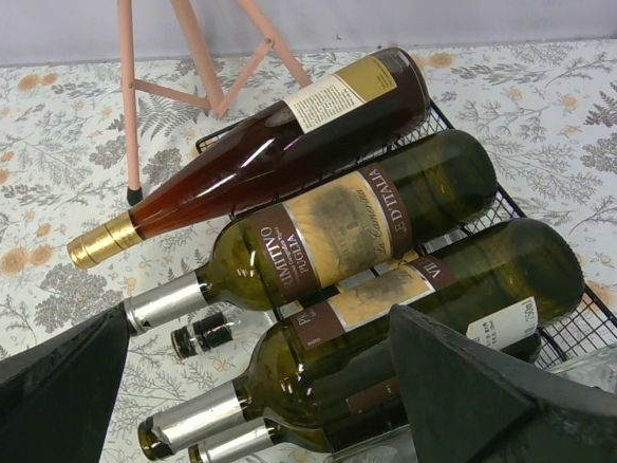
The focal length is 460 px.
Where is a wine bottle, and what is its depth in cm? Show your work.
Pixel: (497, 284)
Endpoints: (142, 450), (569, 250)
Size in pixels = √((569 − 142)² + (450 − 250)²) = 472 px
True size ≈ 29.1 cm
Distance from the camera = focal length × true size ÷ size in pixels = 460 × 29.1 ÷ 472 = 28.4 cm
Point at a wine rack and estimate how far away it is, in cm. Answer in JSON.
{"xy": [583, 332], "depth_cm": 41.2}
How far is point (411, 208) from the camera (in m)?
0.312
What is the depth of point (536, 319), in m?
0.271
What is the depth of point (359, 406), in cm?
27.6
